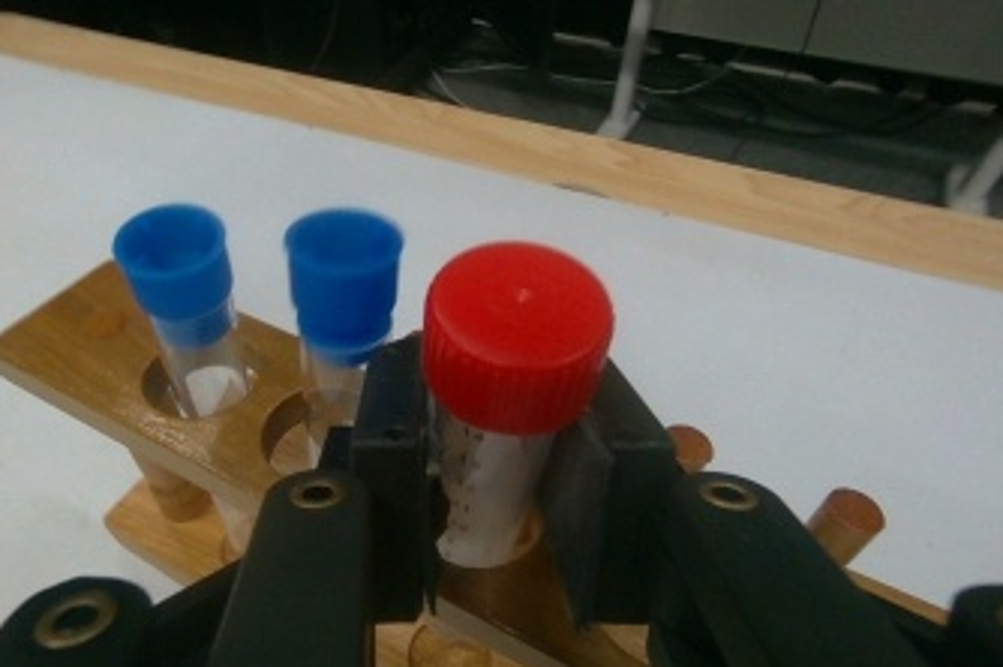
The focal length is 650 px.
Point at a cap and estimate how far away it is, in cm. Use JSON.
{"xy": [343, 241], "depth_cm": 9.1}
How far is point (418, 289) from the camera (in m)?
0.274
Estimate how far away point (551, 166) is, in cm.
37.7
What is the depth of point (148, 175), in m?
0.339
